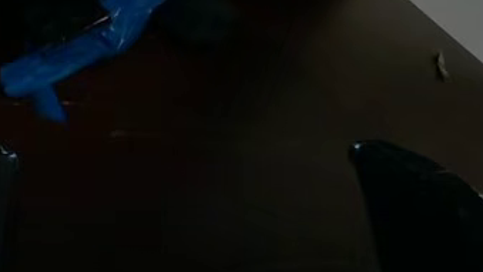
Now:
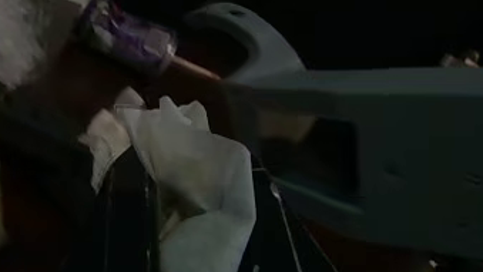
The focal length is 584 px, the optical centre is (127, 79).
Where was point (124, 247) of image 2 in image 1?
on the gripper
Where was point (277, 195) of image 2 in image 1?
on the gripper
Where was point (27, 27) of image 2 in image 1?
out of view
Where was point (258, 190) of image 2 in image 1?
on the gripper
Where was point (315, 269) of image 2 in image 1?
on the gripper
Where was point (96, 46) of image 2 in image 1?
out of view
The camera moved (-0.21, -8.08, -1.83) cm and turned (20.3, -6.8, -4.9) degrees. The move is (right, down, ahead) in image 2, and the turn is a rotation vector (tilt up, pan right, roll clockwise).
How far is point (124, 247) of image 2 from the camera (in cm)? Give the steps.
Match in image 1: it moves with the camera, so can't triangulate
Depth by eye ≈ 7.3 cm
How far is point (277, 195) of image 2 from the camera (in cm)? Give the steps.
Match in image 1: it moves with the camera, so can't triangulate
Depth by eye ≈ 8.4 cm
